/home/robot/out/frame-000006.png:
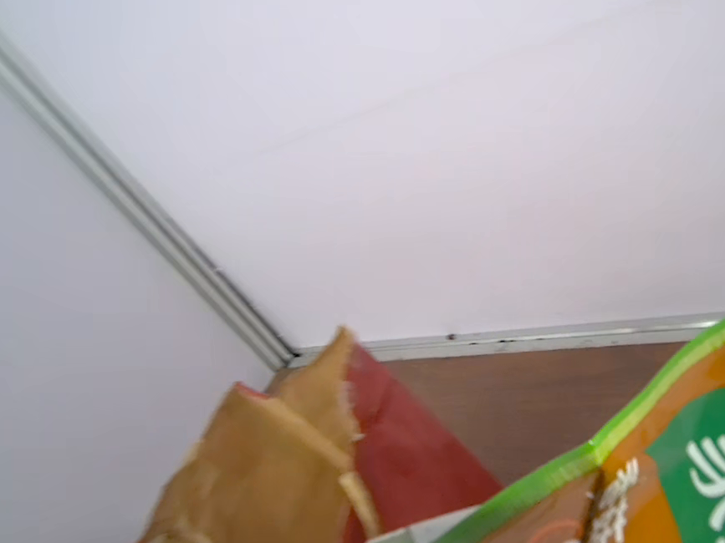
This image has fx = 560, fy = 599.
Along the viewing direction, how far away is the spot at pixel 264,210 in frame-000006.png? 71.9 cm
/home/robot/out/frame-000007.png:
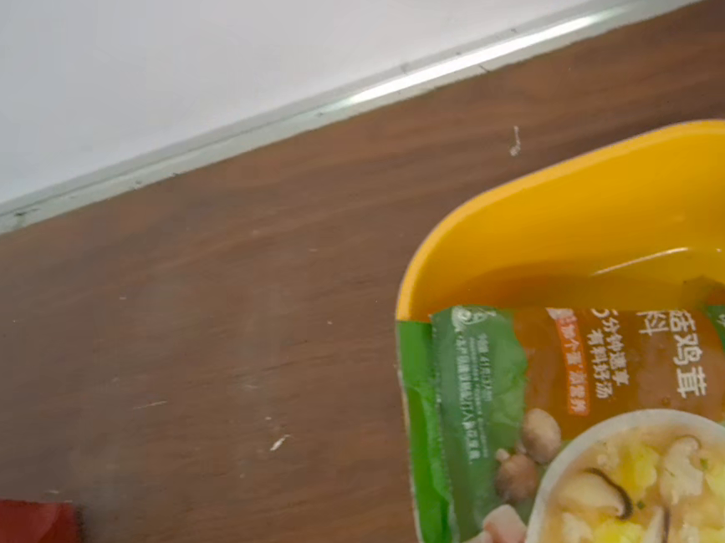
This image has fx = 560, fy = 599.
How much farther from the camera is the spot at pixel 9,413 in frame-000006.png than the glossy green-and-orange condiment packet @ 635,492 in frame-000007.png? 54.9 cm
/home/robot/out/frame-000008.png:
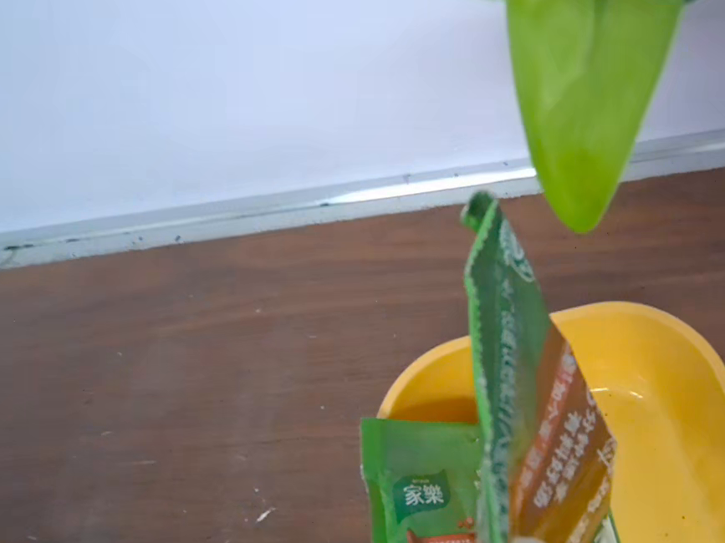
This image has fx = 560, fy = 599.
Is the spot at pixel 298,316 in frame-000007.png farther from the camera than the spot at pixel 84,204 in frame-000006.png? no
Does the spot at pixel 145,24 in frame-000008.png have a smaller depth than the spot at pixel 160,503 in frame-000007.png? no
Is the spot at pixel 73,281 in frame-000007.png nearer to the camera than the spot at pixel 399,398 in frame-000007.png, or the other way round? the spot at pixel 399,398 in frame-000007.png
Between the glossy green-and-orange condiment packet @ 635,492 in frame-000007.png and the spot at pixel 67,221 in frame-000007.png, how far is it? 41.4 cm
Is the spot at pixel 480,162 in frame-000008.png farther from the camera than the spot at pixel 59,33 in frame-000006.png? no
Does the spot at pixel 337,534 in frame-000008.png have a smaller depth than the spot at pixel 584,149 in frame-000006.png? yes
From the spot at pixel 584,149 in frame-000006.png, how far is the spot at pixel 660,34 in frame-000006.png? 10.2 cm
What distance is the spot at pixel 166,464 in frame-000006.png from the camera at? 82.8 cm
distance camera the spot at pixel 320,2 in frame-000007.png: 37.0 cm
